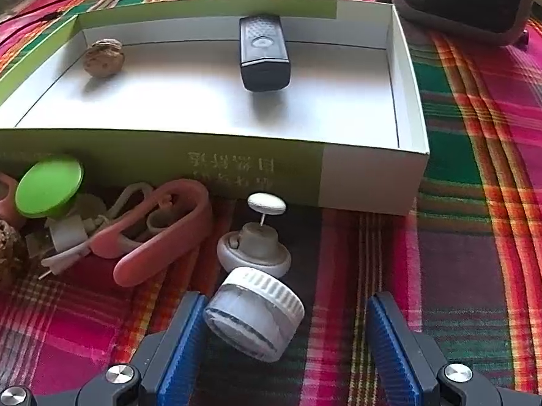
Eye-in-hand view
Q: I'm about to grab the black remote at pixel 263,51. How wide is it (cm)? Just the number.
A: 2.6
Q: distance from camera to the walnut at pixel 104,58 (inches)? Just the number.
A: 8.5
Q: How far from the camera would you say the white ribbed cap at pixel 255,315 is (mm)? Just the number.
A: 103
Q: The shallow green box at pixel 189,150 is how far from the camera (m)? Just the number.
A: 0.136
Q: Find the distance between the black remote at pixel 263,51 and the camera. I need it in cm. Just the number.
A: 19.4
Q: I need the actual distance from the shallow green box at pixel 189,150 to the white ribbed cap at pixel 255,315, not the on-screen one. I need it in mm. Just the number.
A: 67
